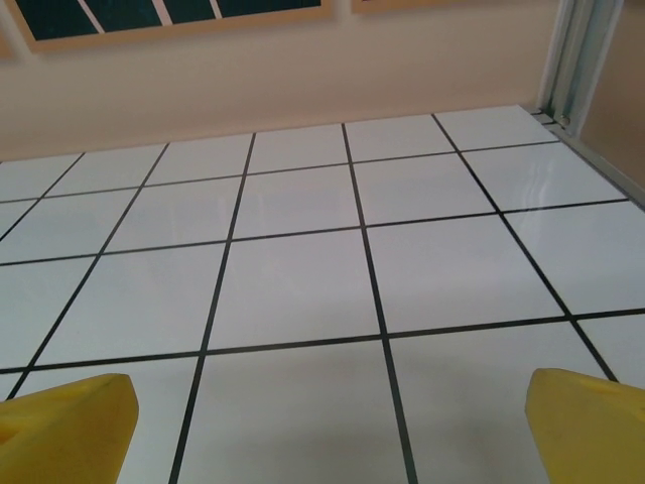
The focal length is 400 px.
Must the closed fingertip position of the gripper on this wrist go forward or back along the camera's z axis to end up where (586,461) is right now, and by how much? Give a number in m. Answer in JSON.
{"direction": "back", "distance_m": 0.019}

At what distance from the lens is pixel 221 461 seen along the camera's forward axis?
0.171 meters

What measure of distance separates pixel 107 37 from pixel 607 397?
1.696 feet

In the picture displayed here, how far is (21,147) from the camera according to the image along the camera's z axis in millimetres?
493

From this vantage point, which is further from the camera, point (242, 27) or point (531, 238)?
point (242, 27)

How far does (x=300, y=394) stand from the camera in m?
0.193

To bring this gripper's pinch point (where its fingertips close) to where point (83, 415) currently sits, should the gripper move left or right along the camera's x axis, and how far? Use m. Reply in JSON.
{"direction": "left", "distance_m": 0.048}

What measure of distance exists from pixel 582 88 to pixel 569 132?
0.047 m

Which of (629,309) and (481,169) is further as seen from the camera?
(481,169)

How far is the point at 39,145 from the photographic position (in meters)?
0.492

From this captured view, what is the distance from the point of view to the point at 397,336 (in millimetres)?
213

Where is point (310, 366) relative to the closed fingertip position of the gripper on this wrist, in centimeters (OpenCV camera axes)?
(-0.8, 2.7, 11.1)

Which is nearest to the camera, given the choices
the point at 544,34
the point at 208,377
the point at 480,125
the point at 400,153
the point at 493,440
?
the point at 493,440

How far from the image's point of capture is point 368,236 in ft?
0.928

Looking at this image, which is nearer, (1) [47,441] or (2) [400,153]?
(1) [47,441]

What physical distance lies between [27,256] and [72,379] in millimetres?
147

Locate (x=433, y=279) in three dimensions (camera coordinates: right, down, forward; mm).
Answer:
(68, 21, 243)

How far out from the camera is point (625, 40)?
38.2cm

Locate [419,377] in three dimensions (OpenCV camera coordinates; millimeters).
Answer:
(47, 64, 193)

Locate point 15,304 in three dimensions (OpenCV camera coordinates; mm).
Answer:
(-206, 39, 265)

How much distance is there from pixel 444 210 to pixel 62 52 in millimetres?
440

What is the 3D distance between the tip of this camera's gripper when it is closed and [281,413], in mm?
105

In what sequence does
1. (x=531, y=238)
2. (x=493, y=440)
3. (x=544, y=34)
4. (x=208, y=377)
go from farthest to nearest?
(x=544, y=34)
(x=531, y=238)
(x=208, y=377)
(x=493, y=440)

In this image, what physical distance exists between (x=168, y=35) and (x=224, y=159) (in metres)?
0.155

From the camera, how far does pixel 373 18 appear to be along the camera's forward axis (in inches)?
16.55

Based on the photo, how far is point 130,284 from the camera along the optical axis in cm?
26.8

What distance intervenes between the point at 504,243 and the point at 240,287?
0.175 meters
